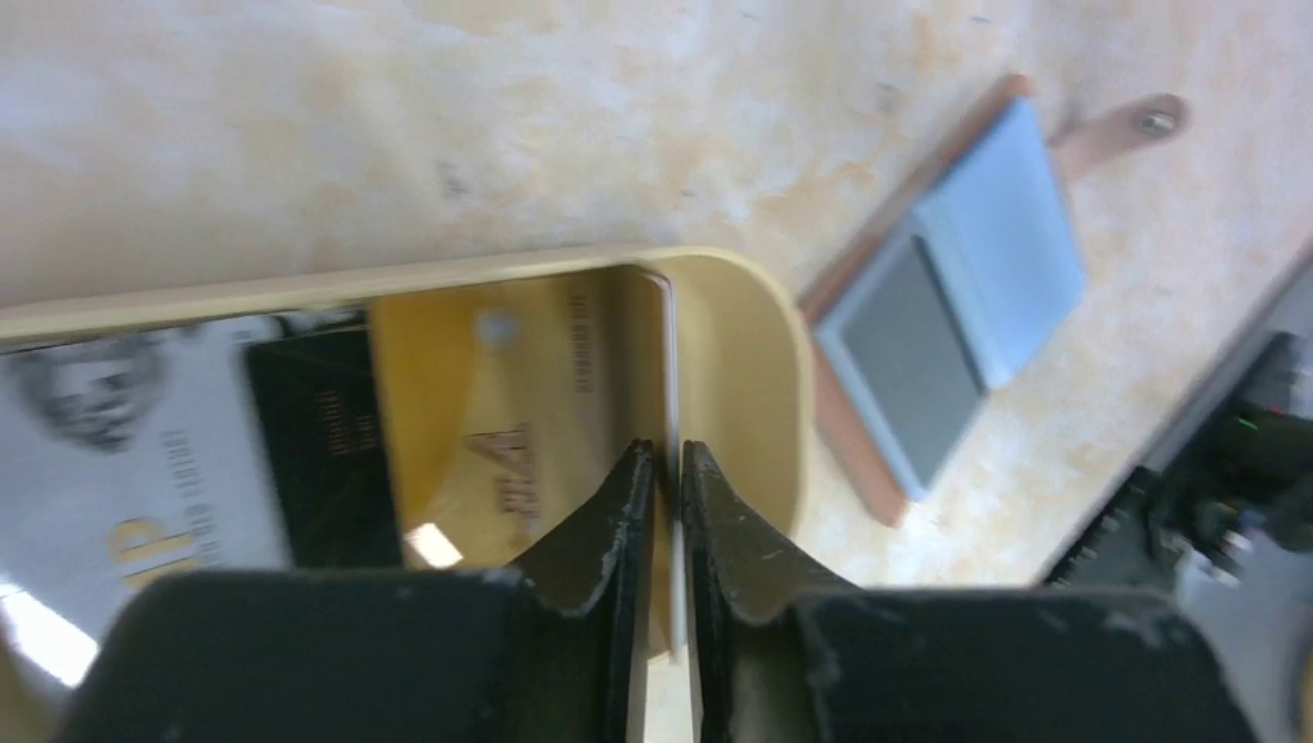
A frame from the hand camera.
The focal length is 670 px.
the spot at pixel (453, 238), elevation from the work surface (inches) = 0.0
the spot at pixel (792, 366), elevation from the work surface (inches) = 1.6
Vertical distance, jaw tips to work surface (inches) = 1.9
